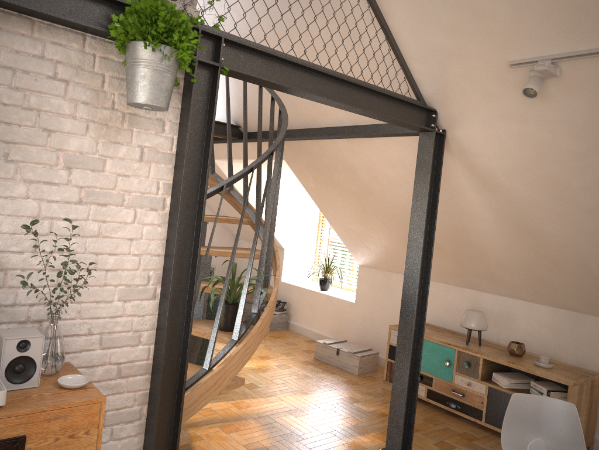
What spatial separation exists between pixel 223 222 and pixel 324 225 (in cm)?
378

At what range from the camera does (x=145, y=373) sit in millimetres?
2458

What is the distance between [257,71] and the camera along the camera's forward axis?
2.71 meters

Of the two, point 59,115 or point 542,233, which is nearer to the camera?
point 59,115

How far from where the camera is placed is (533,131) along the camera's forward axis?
3292mm

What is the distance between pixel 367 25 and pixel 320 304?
4.21 meters

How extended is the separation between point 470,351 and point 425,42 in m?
2.71

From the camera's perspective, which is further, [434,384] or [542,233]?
[434,384]

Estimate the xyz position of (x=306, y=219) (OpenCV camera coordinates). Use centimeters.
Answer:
(10, 24, 770)

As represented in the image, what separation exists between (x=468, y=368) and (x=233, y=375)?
2.45 meters

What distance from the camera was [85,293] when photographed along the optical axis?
2.25m

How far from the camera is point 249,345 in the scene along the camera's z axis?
309cm

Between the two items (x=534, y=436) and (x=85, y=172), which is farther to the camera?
(x=534, y=436)

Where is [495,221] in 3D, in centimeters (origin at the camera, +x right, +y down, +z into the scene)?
(158, 15, 418)

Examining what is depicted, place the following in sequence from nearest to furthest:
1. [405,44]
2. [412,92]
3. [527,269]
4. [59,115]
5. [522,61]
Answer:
1. [59,115]
2. [522,61]
3. [405,44]
4. [412,92]
5. [527,269]

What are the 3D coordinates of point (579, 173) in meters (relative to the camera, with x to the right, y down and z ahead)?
(1.80, -0.19, 3.32)

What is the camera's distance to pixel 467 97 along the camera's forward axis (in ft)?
11.2

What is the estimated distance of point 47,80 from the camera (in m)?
2.10

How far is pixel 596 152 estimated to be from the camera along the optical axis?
3.13 metres

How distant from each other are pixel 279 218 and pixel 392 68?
159 inches

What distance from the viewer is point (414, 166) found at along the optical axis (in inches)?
168

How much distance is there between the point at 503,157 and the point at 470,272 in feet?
5.60

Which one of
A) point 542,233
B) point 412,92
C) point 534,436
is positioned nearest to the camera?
point 534,436
